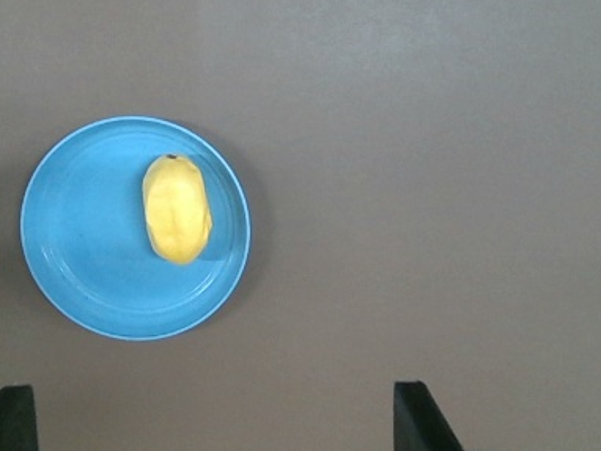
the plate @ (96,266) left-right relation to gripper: left
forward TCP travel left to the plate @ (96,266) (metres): 0.38
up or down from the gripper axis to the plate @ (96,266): down
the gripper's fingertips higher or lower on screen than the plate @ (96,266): lower
